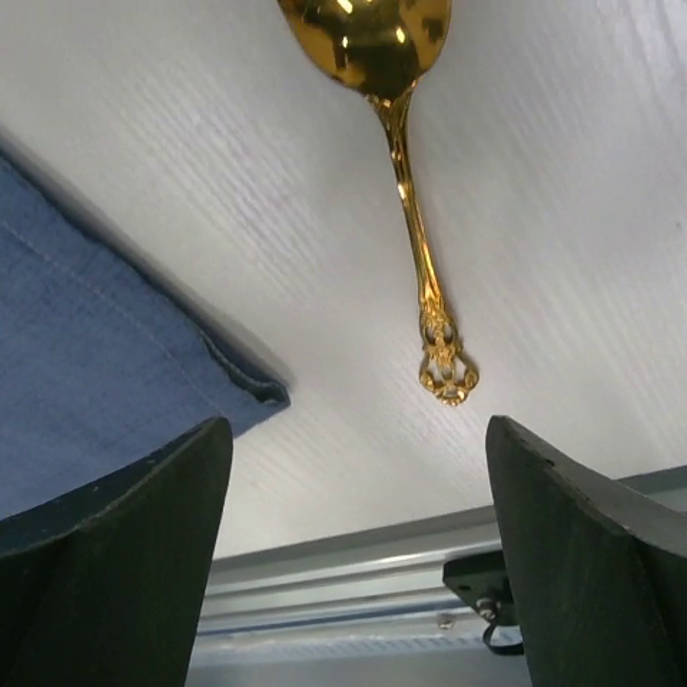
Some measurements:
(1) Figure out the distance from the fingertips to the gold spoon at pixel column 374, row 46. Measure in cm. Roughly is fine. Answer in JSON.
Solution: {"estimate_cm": 9}
